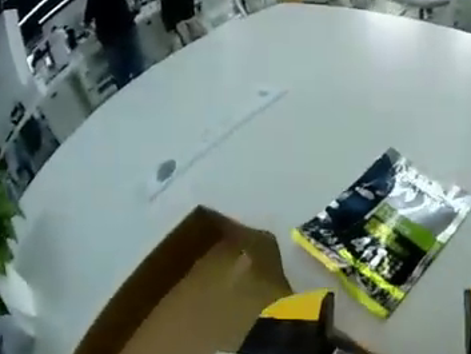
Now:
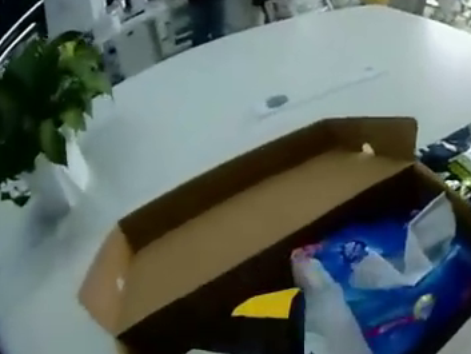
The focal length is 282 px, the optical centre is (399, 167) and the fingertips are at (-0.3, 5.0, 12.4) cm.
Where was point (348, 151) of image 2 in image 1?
[232, 251]
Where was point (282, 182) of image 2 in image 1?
[176, 300]
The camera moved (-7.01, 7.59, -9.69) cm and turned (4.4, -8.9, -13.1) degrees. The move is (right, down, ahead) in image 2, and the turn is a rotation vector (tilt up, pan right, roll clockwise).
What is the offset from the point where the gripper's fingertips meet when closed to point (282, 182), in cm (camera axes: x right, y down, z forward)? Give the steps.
In image 1: (176, 300)
Lens distortion: too large to triangulate
Depth ~ 29.7 cm
Right of the camera ~ -13.2 cm
Down from the camera ~ 1.7 cm
Offset = (right, down, depth) - fingertips = (-13.2, 1.7, 29.7) - (-0.3, 5.0, 12.4) = (-12.9, -3.3, 17.3) cm
Between the fingers? no
